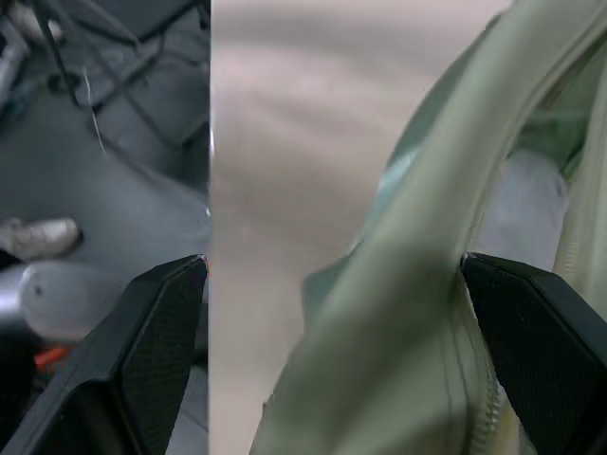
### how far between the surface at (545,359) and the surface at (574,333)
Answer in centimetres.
About 0.9 cm apart.

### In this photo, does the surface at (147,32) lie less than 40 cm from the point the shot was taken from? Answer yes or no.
no

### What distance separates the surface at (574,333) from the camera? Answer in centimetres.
I'd estimate 6.2 cm.

